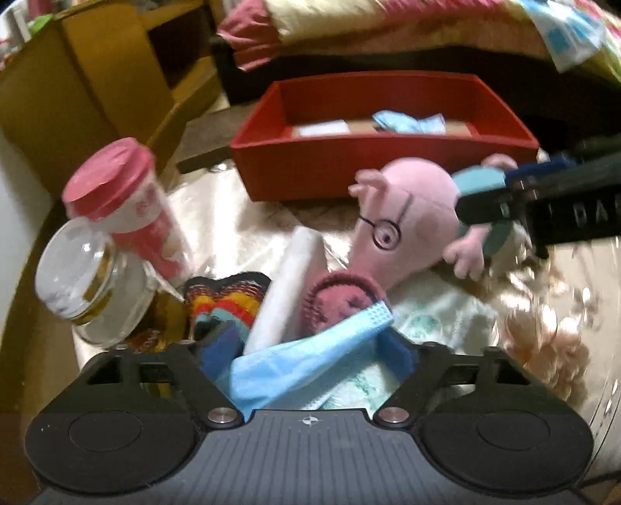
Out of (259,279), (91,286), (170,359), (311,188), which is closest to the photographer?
(170,359)

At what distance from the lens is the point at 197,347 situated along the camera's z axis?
0.099 meters

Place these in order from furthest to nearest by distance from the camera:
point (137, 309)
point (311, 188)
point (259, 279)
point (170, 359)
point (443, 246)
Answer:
point (311, 188) → point (259, 279) → point (443, 246) → point (137, 309) → point (170, 359)

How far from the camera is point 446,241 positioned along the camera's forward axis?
179mm

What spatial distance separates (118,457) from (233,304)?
6.13 inches

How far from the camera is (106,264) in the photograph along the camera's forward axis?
137mm

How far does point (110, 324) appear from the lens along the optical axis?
5.70 inches

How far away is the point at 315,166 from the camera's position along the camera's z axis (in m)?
0.248

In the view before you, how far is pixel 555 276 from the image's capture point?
20.2 centimetres

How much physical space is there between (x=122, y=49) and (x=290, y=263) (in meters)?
0.847

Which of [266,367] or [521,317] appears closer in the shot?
[266,367]

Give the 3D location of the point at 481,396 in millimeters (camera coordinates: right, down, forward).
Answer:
(45, 35, 60)

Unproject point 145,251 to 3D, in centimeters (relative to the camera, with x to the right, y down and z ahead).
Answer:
(-13.0, -0.9, 20.3)

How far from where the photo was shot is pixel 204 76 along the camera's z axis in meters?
0.980

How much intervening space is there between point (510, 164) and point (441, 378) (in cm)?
20.3

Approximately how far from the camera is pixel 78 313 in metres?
0.126

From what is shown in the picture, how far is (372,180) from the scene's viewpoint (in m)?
0.178

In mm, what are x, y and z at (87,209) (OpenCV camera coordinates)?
(-148, -35, 149)

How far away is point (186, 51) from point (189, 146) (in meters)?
1.225

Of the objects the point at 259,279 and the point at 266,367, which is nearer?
the point at 266,367

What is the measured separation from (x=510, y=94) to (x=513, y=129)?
1.398 ft

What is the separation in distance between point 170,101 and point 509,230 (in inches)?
40.95

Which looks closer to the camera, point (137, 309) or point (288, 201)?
point (137, 309)
